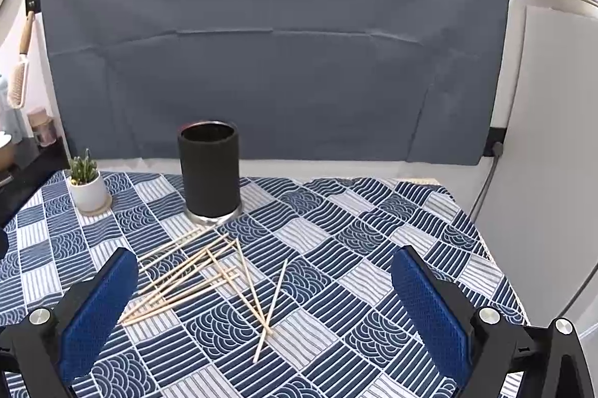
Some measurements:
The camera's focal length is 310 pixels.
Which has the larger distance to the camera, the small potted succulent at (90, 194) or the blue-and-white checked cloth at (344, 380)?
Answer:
It would be the small potted succulent.
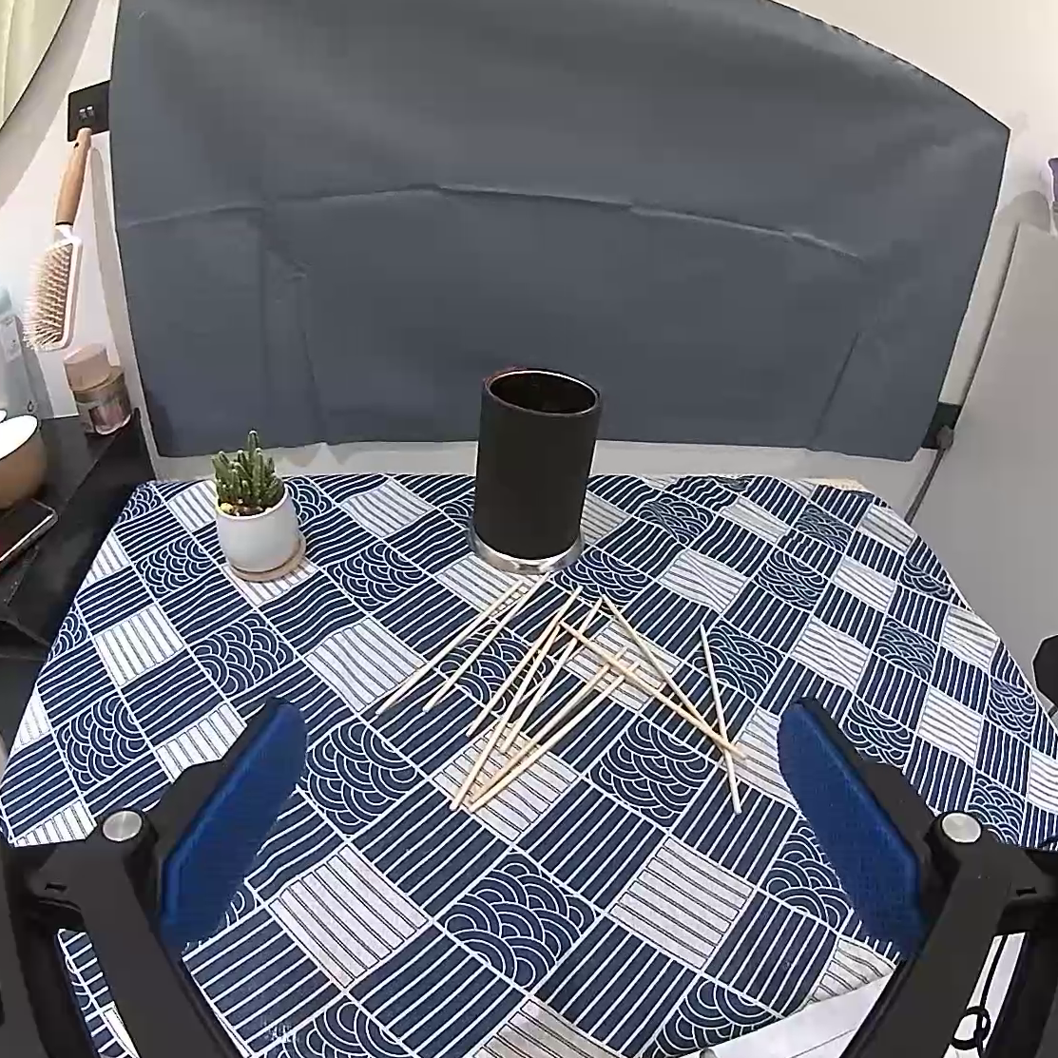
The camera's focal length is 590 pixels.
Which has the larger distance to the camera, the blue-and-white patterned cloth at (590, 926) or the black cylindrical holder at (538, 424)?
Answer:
It would be the black cylindrical holder.
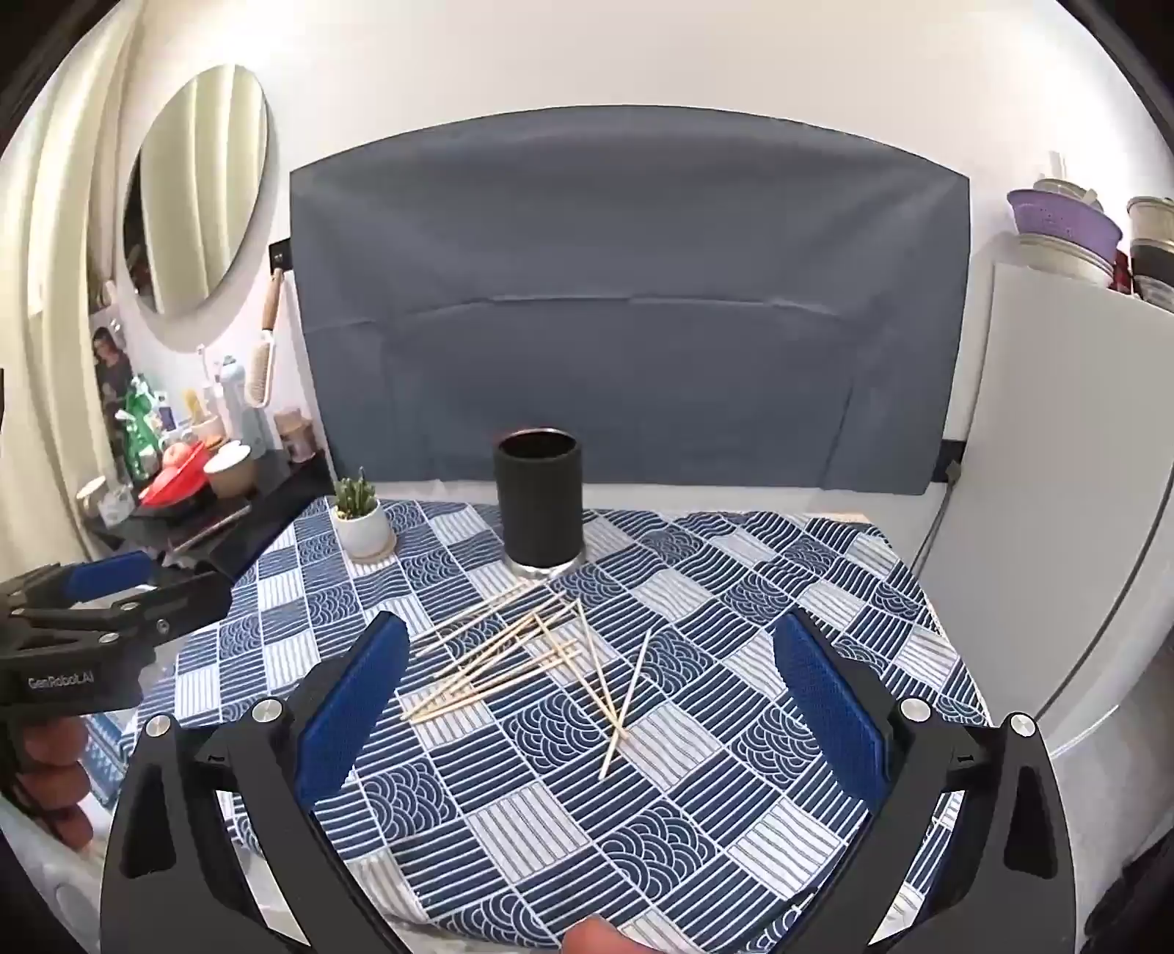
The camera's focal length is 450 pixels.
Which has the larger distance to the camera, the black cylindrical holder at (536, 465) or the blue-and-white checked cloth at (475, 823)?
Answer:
It would be the black cylindrical holder.
